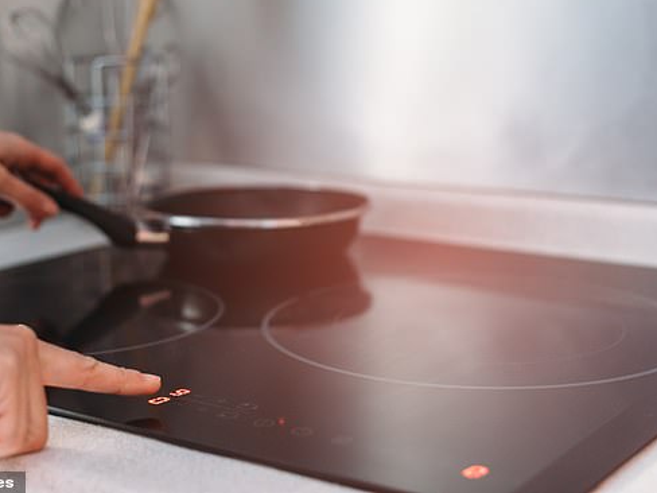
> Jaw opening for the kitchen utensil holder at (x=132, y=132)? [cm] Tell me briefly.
Roughly 12 cm.
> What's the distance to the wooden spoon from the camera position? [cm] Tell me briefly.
Looks like 202 cm.
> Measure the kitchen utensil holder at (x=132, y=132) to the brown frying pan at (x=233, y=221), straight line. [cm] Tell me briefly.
I'd say 37 cm.
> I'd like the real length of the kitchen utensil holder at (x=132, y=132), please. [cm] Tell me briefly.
Roughly 18 cm at its longest.
